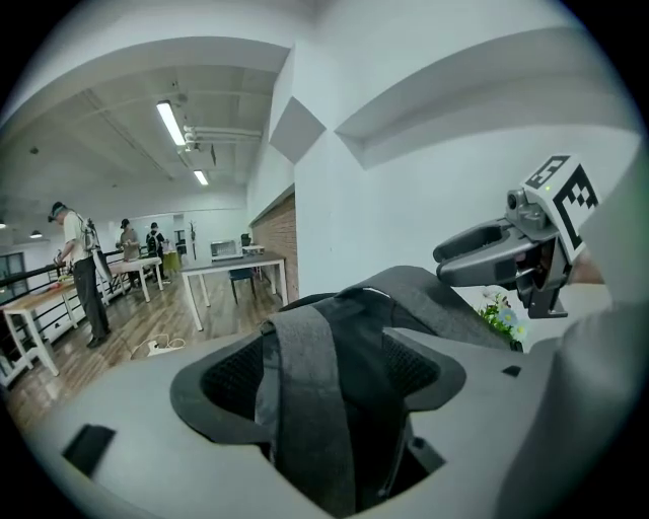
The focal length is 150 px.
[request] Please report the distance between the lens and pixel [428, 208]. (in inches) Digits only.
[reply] 17
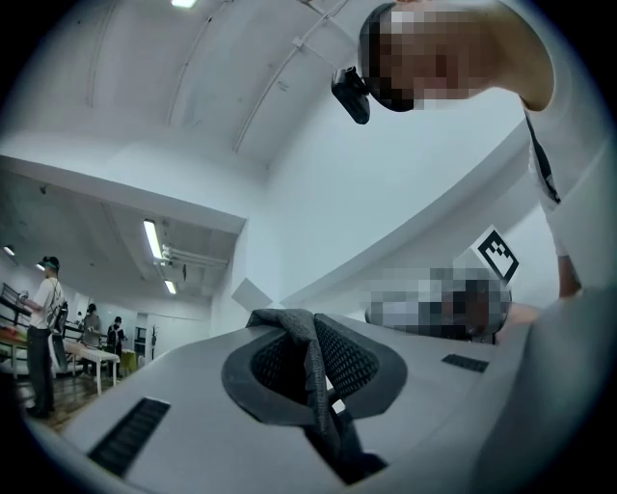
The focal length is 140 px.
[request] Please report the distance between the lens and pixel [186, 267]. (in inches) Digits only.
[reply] 130
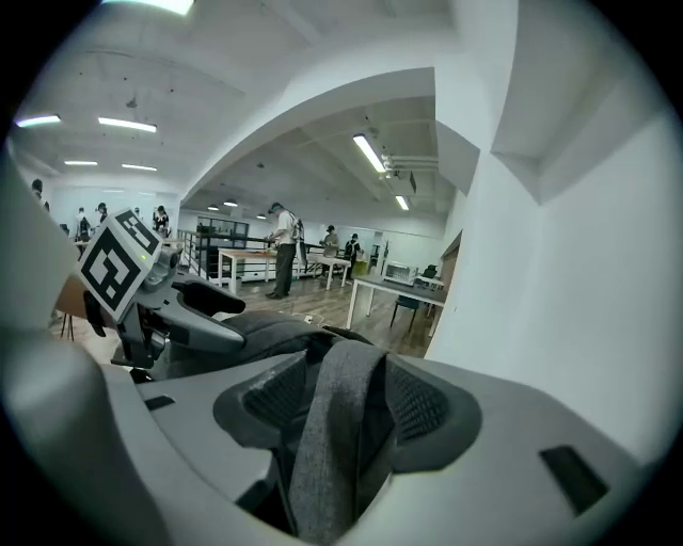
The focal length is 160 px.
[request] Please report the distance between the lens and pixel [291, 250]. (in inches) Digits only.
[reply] 124
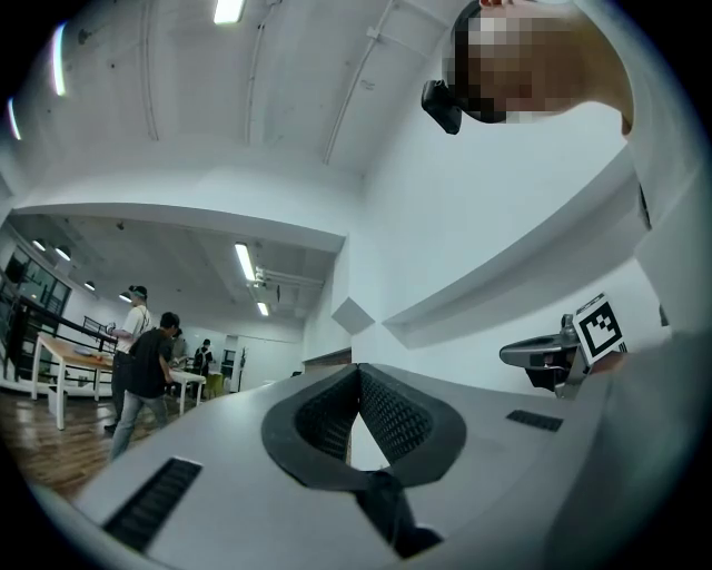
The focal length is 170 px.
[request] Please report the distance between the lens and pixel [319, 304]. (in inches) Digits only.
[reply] 134
